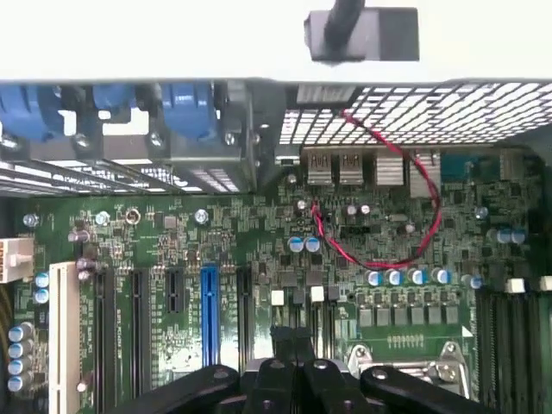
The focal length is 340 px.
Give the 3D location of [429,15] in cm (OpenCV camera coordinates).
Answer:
(2.6, -3.3, 5.6)

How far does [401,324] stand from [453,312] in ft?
0.11

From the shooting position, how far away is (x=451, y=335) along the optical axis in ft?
0.67

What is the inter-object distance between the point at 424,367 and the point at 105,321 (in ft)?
0.62

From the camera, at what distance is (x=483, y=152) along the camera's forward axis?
183 mm

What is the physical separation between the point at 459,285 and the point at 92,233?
22.3cm

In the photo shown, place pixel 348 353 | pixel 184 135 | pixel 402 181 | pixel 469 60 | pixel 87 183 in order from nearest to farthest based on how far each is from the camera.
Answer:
1. pixel 469 60
2. pixel 184 135
3. pixel 87 183
4. pixel 402 181
5. pixel 348 353

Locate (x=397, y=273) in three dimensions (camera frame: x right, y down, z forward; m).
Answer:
(0.071, 0.036, 0.196)

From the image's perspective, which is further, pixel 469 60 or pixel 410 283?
pixel 410 283

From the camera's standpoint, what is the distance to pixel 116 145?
9.6 cm

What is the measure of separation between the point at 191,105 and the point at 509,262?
0.21 meters

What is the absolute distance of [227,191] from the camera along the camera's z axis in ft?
0.62

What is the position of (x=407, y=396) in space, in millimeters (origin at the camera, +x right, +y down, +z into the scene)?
(33, 46, 83)

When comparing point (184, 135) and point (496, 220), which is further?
point (496, 220)

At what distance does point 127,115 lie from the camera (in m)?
0.09

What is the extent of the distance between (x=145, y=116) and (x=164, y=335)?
5.84 inches

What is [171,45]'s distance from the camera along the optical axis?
54mm

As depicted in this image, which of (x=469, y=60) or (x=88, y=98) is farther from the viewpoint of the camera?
(x=88, y=98)

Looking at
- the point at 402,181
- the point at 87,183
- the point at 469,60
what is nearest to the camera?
the point at 469,60

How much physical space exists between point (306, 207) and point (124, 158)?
0.405 ft

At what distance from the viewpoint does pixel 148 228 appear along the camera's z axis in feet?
0.66

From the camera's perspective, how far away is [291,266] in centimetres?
20.2

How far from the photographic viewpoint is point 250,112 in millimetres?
98
